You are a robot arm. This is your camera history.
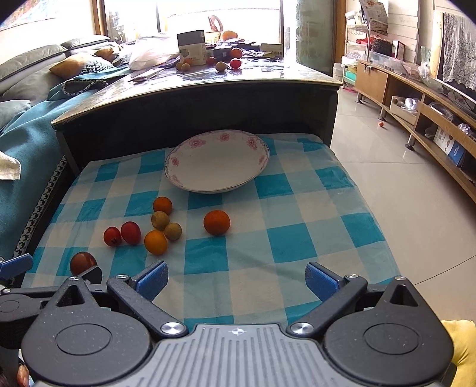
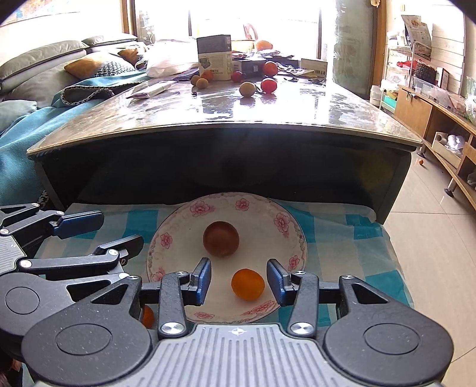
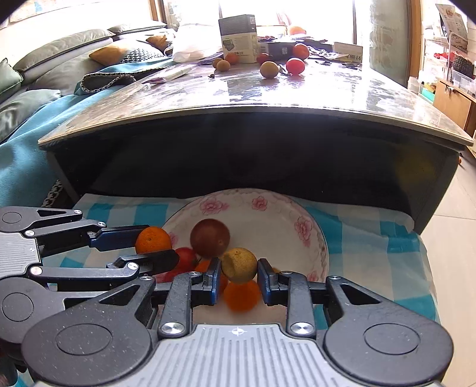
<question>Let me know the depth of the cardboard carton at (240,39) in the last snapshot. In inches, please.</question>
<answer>15.8 inches</answer>
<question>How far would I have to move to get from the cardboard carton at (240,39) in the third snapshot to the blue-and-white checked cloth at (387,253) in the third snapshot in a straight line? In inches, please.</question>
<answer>20.3 inches</answer>
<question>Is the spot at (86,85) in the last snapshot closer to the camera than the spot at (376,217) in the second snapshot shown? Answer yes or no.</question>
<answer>No</answer>
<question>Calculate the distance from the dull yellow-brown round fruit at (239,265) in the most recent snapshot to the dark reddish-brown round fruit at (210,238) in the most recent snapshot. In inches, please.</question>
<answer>3.4 inches</answer>
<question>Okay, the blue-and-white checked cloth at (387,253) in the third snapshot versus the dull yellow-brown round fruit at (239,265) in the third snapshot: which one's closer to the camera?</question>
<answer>The dull yellow-brown round fruit</answer>
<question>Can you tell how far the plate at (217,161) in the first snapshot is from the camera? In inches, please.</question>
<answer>16.1 inches</answer>
